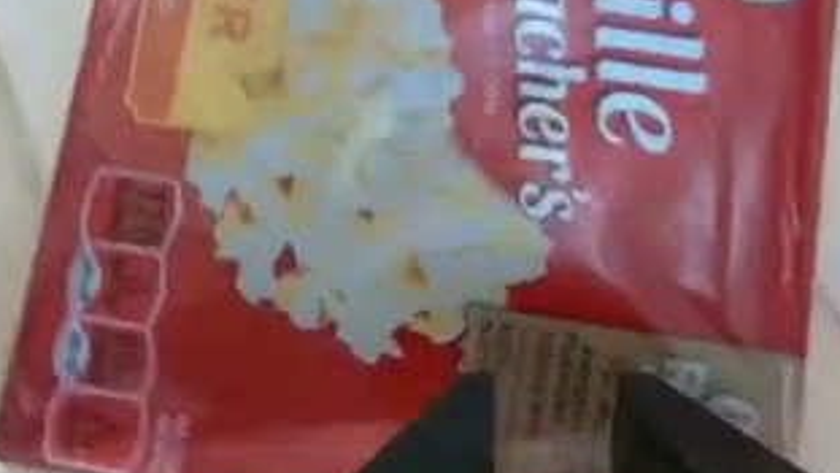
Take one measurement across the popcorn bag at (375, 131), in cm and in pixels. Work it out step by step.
Physical size ≈ 9.5 cm
Edges: (73, 105), (816, 169)
Size in the image = √((816 - 73)² + (169 - 105)²) = 746 px
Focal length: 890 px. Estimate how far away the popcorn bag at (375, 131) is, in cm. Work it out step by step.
Depth = focal length × physical size / size in the image = 890 × 9.5 / 746 = 11.3 cm
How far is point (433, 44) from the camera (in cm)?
11.1
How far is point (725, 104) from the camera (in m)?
0.11
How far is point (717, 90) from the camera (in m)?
0.11
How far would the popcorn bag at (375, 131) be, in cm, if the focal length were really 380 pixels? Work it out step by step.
Depth = focal length × physical size / size in the image = 380 × 9.5 / 746 = 4.8 cm
